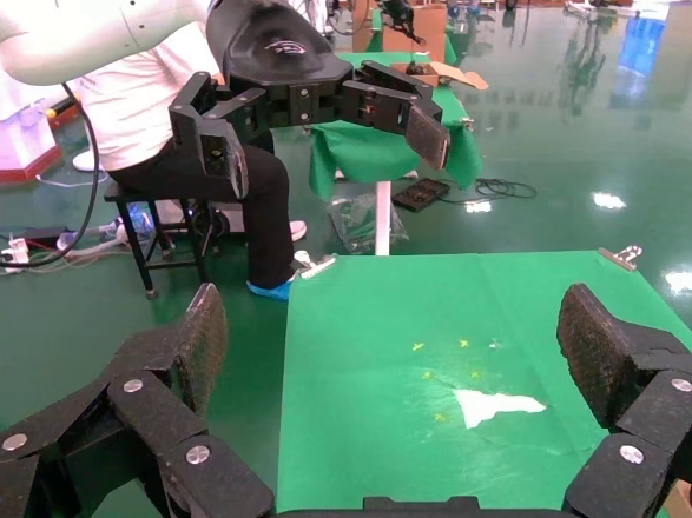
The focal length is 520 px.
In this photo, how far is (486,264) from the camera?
868mm

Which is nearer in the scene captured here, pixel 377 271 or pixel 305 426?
pixel 305 426

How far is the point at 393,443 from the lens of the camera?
57.7cm

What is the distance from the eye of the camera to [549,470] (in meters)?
0.543

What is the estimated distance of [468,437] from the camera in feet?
1.904

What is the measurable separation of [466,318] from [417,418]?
0.201 meters

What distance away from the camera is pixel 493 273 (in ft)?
2.776

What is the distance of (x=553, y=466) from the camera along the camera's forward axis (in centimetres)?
54.6

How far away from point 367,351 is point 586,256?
461mm

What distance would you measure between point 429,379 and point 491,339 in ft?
0.395

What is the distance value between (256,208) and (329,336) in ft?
3.148

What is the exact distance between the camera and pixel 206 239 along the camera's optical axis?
1947mm

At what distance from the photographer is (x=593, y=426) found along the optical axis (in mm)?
588

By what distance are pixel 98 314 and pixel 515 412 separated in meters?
1.679

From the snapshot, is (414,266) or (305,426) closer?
(305,426)

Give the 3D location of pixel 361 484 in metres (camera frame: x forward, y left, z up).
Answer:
(0.534, -0.017, -0.237)

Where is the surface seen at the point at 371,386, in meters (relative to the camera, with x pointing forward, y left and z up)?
(0.648, -0.033, -0.162)

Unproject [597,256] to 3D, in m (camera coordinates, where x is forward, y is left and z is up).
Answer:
(0.897, -0.445, 0.005)

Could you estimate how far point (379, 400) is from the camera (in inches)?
24.75

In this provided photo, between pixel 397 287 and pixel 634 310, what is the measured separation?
36.3cm
